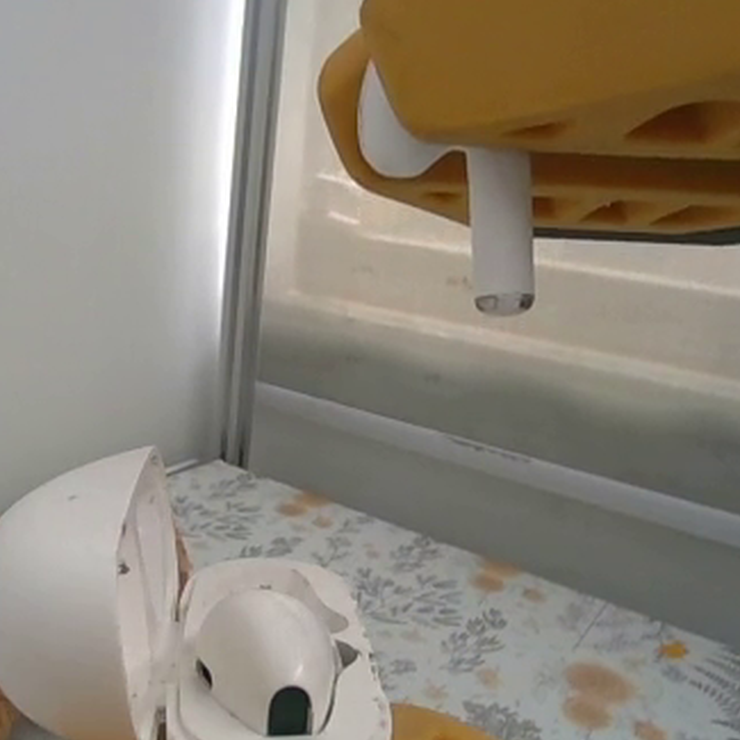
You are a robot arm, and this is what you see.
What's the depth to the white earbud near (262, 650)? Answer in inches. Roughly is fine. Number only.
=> 3
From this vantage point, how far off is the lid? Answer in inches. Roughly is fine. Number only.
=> 3
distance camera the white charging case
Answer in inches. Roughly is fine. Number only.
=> 3
